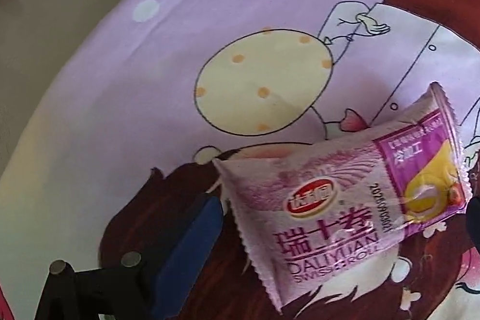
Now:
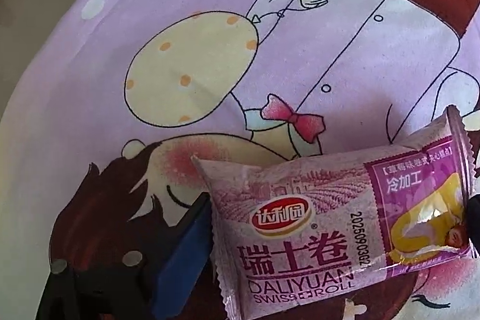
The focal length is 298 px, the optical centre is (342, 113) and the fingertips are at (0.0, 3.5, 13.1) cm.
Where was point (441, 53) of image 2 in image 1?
out of view
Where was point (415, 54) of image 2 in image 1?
[461, 80]
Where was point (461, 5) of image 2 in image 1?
out of view
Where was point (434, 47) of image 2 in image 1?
[475, 74]
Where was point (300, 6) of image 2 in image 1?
[366, 32]
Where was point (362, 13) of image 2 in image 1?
[418, 42]
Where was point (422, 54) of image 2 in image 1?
[466, 80]
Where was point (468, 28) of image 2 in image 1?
out of view
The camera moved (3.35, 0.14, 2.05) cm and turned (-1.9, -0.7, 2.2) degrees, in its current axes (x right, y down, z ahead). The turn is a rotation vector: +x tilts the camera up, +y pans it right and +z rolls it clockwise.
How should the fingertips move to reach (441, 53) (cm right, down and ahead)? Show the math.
In image 1: out of view, so can't triangulate
Estimated depth: about 13.9 cm
Right of the camera: about 4.9 cm
Down from the camera: about -2.9 cm
From the fingertips = (right, down, depth) - fingertips = (4.9, -2.9, 13.9) - (0.0, 3.5, 13.1) = (4.9, -6.4, 0.8) cm
Between the fingers? no
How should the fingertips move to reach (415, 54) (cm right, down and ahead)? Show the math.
In image 1: (461, 80)
Lens distortion: too large to triangulate
Estimated depth: about 13.6 cm
Right of the camera: about 3.5 cm
Down from the camera: about -2.8 cm
From the fingertips = (right, down, depth) - fingertips = (3.5, -2.8, 13.6) - (0.0, 3.5, 13.1) = (3.5, -6.3, 0.5) cm
Between the fingers? no
